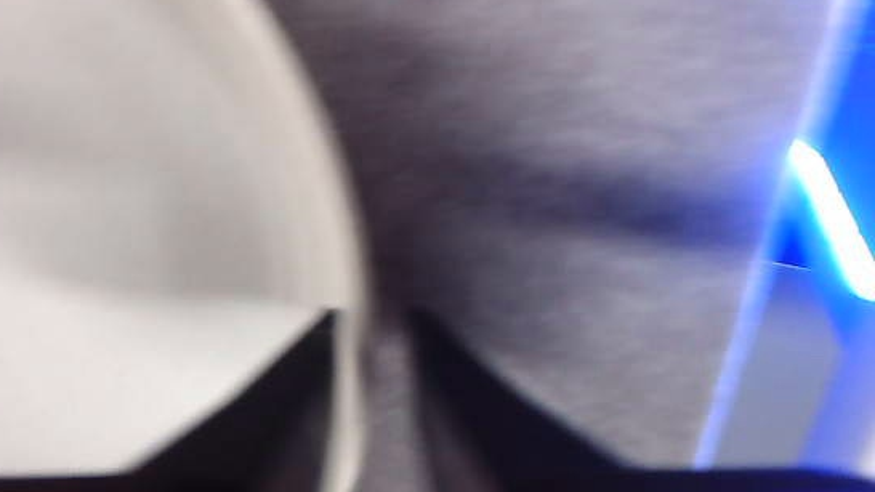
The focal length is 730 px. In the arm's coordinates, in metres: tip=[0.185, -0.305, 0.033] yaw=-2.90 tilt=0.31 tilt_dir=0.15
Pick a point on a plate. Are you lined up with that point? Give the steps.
Plate: at (60, 120)
Where the gripper would land: (419, 290)
Offset right in the image ~ -0.073 m
Offset up in the image ~ 0.032 m
Image right, in the arm's axes = (cos(yaw), sin(yaw)) = (cos(-2.90), sin(-2.90)) = (-0.971, -0.239)
Image up, in the arm's axes = (-sin(yaw), cos(yaw)) = (0.239, -0.971)
Move = offset right * image right + offset up * image up = -0.073 * (-0.971, -0.239) + 0.032 * (0.239, -0.971) = (0.079, -0.014) m
New position = tip + move = (0.185, -0.305) + (0.079, -0.014) = (0.264, -0.319) m
Length of the move = sqrt(0.079**2 + (-0.014)**2) = 0.080 m
Lined up (within 0.02 m)? 0.080 >= 0.02, so no
